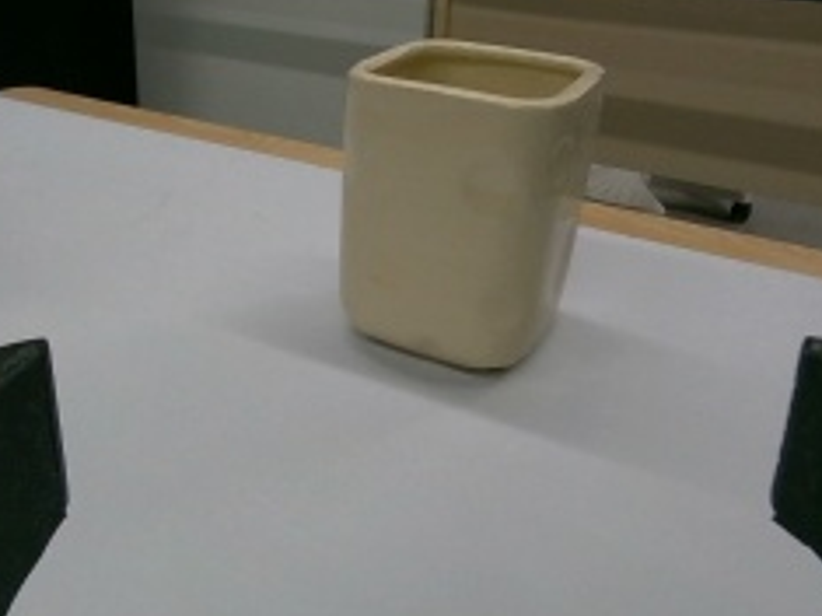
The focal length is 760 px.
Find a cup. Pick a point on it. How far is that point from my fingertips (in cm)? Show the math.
Where the fingertips would meet: pixel (412, 362), depth ~ 11.2 cm
Cup: pixel (473, 117), depth ~ 24.4 cm
Forward = object depth - fingertip depth = 24.4 - 11.2 = 13.2 cm
Right of the fingertips ~ 3.0 cm
Down from the fingertips ~ -7.1 cm
Distance = sqrt(forward**2 + right**2 + down**2) = sqrt(13.2**2 + 3.0**2 + (-7.1)**2) = 15.3 cm
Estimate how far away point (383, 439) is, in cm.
26.1
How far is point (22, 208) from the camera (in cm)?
42.8
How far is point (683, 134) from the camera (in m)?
1.35
